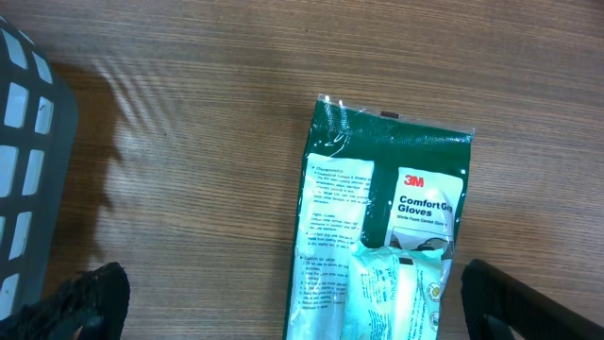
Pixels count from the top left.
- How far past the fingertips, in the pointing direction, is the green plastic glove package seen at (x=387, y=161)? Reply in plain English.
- Counting only the direction the gripper points, the green plastic glove package seen at (x=387, y=161) is ahead of the jaw tips by 14.3 cm.
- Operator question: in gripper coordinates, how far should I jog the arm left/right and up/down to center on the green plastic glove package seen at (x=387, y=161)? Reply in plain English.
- The sideways and vertical offset from the gripper's axis to the green plastic glove package seen at (x=387, y=161) is 6.5 cm right and 2.5 cm down.
